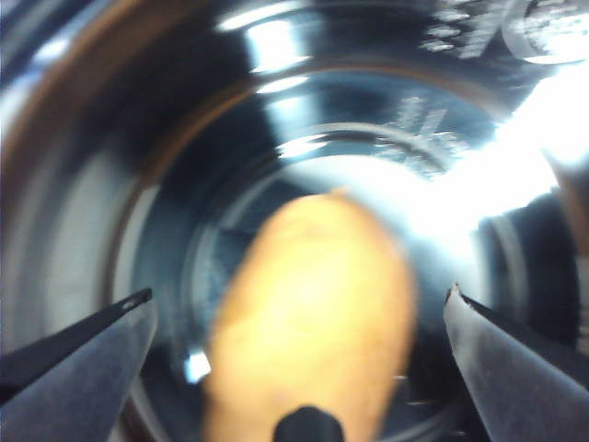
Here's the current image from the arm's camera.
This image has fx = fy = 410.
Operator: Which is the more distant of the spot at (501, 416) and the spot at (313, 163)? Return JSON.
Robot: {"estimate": "spot at (313, 163)"}
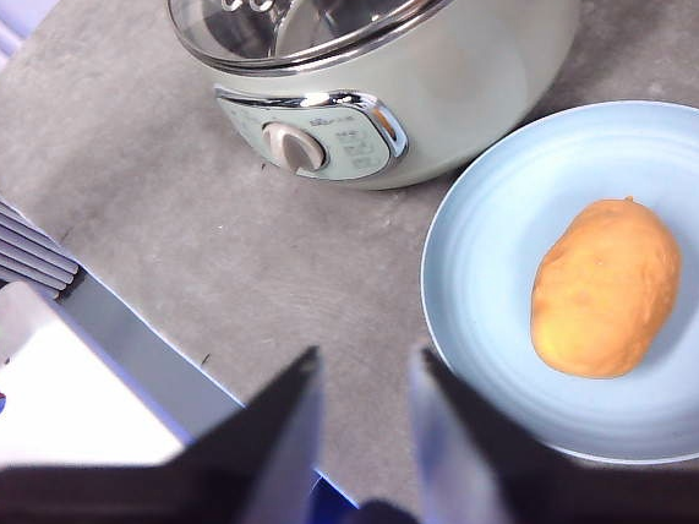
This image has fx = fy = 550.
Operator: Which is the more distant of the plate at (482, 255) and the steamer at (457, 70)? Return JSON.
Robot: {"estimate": "plate"}
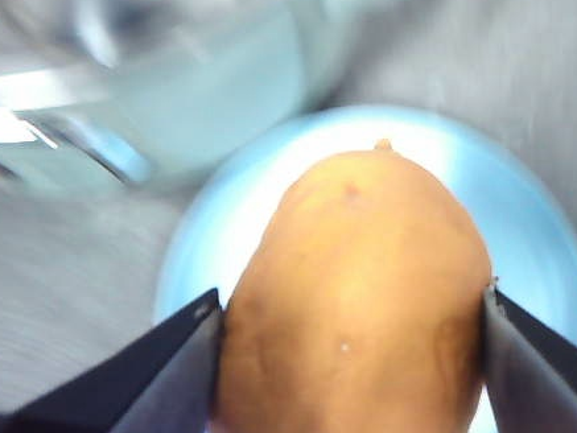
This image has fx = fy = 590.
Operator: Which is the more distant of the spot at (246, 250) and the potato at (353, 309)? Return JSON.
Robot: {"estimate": "spot at (246, 250)"}
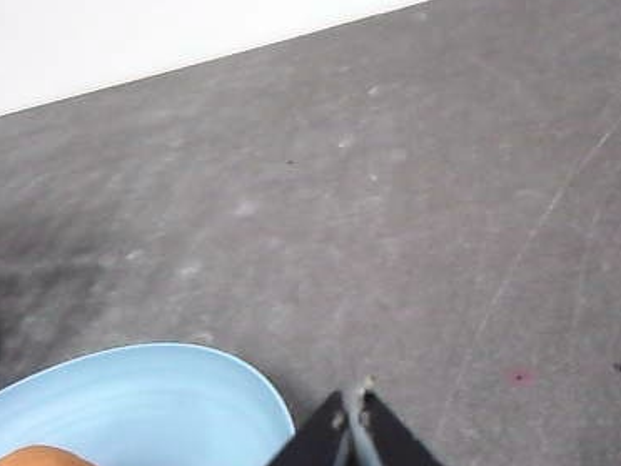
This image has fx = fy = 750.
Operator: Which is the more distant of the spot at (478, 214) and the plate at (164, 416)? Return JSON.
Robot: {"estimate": "spot at (478, 214)"}
